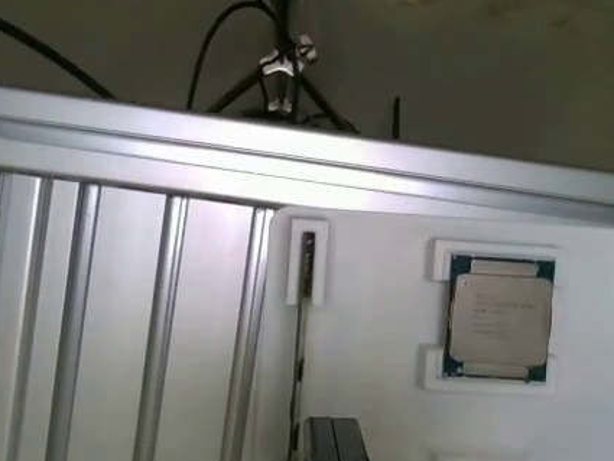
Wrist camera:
For the square processor seen at column 499, row 321, is its width over 1.8cm? Reply YES or NO.

YES

